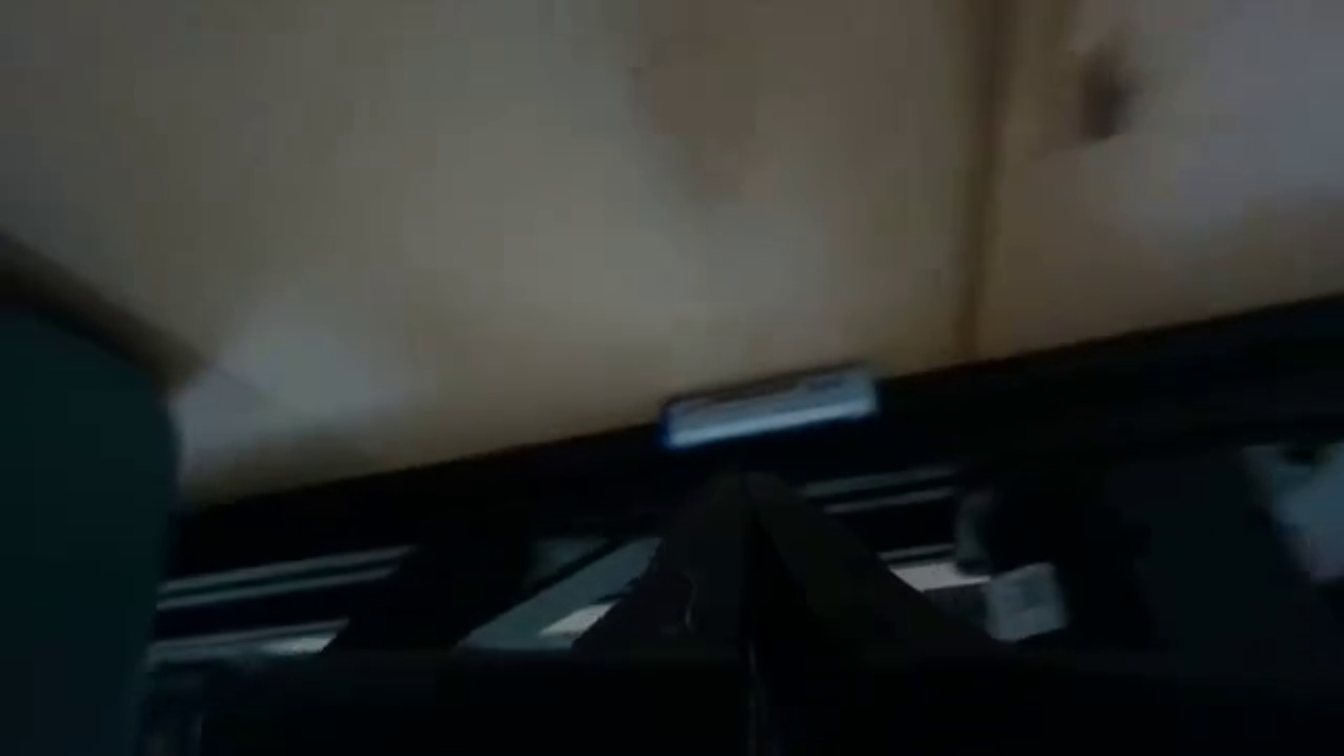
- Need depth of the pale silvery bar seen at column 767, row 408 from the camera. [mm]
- 132 millimeters
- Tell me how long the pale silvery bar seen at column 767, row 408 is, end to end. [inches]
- 1.7 inches
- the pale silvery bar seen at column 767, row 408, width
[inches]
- 0.4 inches
